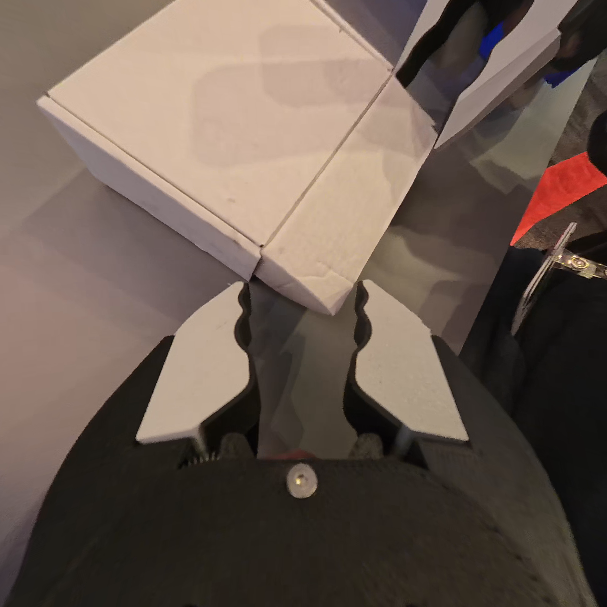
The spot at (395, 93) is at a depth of 0.158 m.
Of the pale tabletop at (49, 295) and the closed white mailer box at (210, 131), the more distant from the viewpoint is the pale tabletop.
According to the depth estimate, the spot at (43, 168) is 0.144 m from the camera.
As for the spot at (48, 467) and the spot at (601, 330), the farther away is the spot at (601, 330).
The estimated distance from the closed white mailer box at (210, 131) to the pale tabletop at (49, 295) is 0.121 m.
